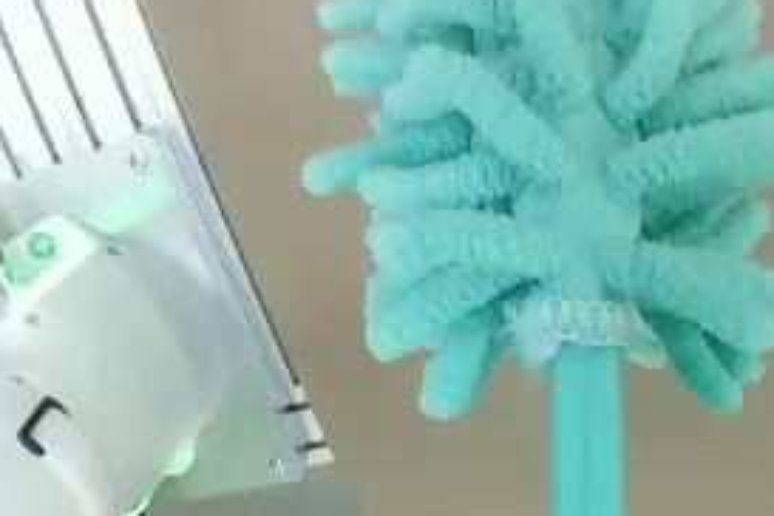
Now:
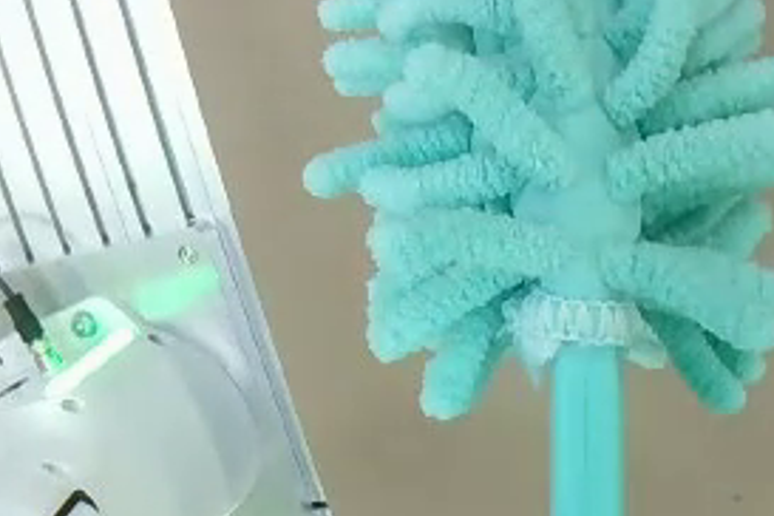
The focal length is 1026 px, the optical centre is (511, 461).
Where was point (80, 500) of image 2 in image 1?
[50, 406]
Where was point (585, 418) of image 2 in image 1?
moved
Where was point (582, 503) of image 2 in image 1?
moved
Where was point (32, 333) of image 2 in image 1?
out of view
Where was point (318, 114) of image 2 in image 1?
out of view
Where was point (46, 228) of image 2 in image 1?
out of view
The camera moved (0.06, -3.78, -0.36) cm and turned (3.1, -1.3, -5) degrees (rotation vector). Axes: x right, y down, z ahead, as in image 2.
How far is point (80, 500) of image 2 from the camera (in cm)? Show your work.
Same point in image 1: (50, 406)
Lens distortion: too large to triangulate
Depth by eye ≈ 46.7 cm
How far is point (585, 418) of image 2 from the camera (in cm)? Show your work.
Same point in image 1: it moved, so can't triangulate
Depth by eye ≈ 12.5 cm
